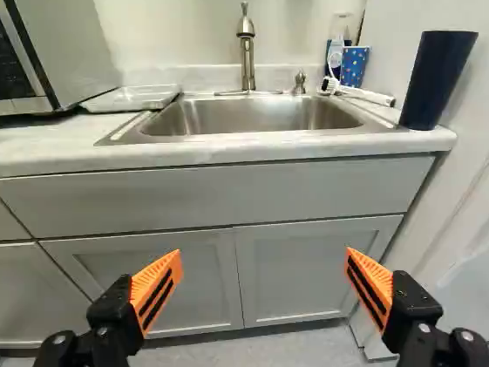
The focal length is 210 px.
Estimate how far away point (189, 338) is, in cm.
85.6
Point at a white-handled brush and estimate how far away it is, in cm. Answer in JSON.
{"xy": [332, 86], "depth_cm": 73.4}
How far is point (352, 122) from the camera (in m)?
0.548
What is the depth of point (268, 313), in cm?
79.0
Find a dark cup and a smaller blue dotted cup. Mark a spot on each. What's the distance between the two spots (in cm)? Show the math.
Dark cup: pixel (444, 50), depth: about 34.7 cm
Smaller blue dotted cup: pixel (355, 55), depth: about 68.9 cm
Gap in the image plane: about 23.9 cm
Depth gap = 68.9 - 34.7 = 34.2 cm
Distance = sqrt(gap in the image plane^2 + depth gap^2) = sqrt(23.9^2 + 34.2^2) = 41.7 cm
